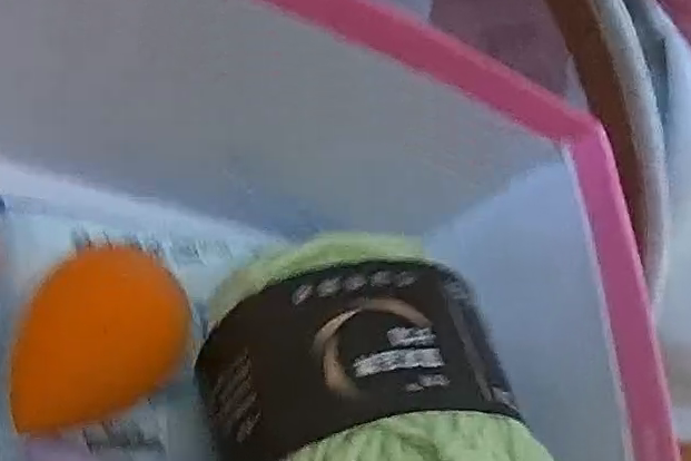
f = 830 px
Q: For a person standing where the camera is and facing the same way, which hand, left or right, is nearer to the orange ball?
A: left
Q: If only the right half of the picture were blacked out, would the orange ball be mostly blacked out too?
A: no
